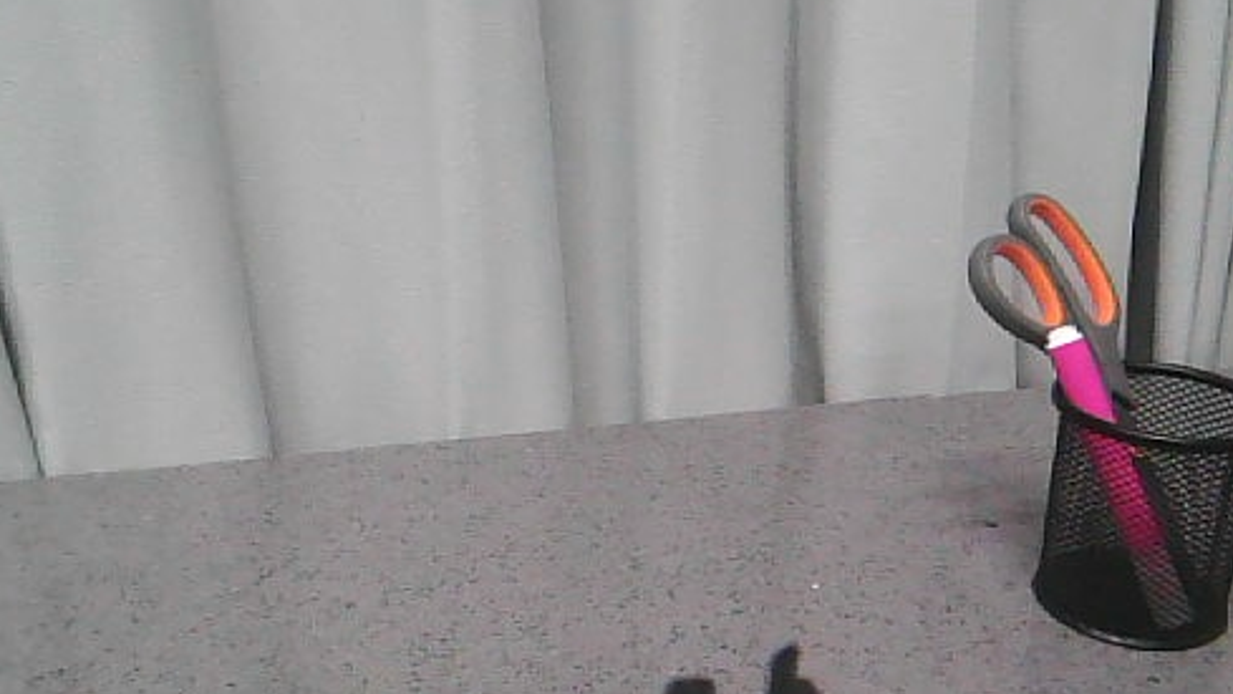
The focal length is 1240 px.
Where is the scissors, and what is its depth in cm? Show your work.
Pixel: (1093, 319)
Endpoints: (1032, 342), (1105, 269)
Size in the image = √((1105 - 1032)² + (342 - 269)²) = 103 px
True size ≈ 4.2 cm
Depth = focal length × true size / size in the image = 1240 × 4.2 / 103 = 50.6 cm
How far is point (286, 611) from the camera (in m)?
0.526
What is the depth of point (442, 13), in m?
0.569
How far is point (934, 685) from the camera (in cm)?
49.0
